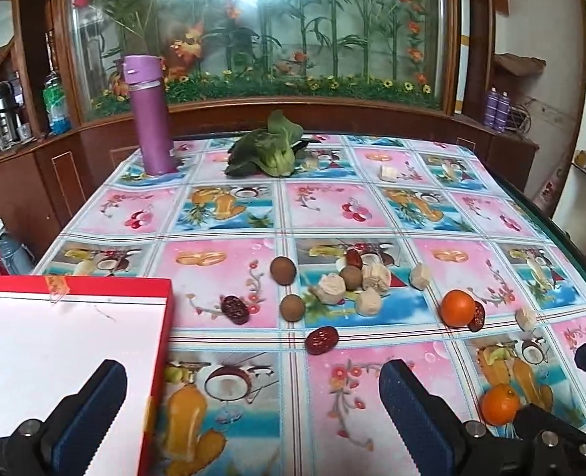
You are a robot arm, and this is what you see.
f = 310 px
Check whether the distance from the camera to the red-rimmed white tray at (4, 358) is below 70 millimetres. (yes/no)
No

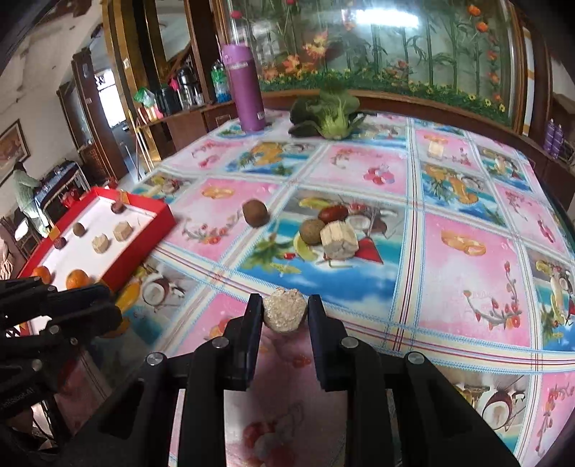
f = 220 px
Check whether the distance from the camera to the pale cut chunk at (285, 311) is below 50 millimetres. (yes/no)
No

